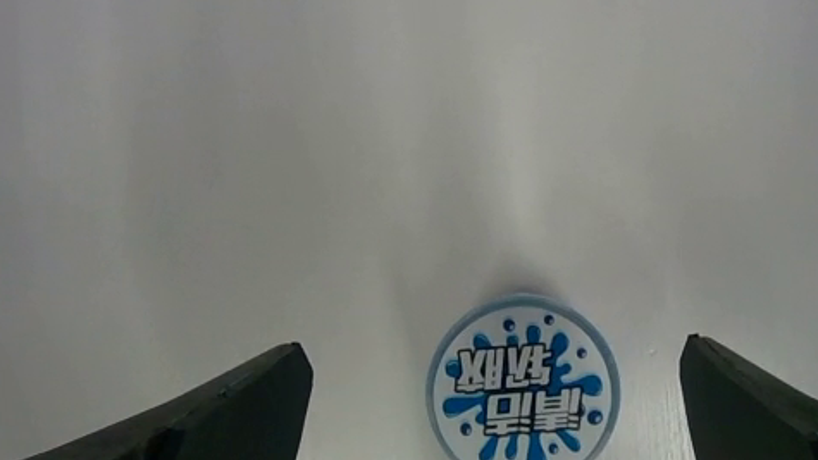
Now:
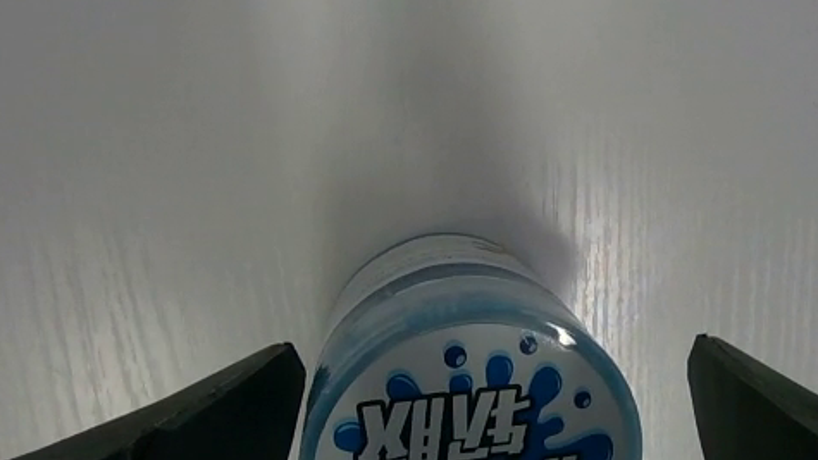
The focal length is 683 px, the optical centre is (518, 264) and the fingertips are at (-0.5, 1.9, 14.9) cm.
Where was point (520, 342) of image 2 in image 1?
[544, 318]
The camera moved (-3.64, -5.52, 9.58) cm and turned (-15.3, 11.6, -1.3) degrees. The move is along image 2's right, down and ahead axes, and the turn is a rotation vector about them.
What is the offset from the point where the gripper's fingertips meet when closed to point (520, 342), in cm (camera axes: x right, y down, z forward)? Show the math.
In image 1: (544, 318)
Lens distortion: small
Without the rotation = (544, 318) rotated by (15.3, -11.6, 1.3) degrees = (404, 132)
Disparity in y = 132 - 342 = -210 px
Pixels from centre = 132 - 264 = -132 px
Depth = (focal length * move down - pixels from centre * move ahead) / disparity = (683 * (-5.52) - (-132) * 9.58) / (-210) = (-3770.16 - (-1264.56)) / (-210) = -2505.6 / (-210) = 11.9 cm
Right of the camera = (x - centre x) * depth / focal length = (520 - 518) * 11.9 / 683 = 0.0 cm
Down from the camera = (y - centre y) * depth / focal length = (342 - 264) * 11.9 / 683 = 1.4 cm
From the fingertips = (right, down, depth) - fingertips = (0.0, 1.4, 11.9) - (-0.5, 1.9, 14.9) = (0.5, -0.5, -3.0) cm
Between the fingers? no
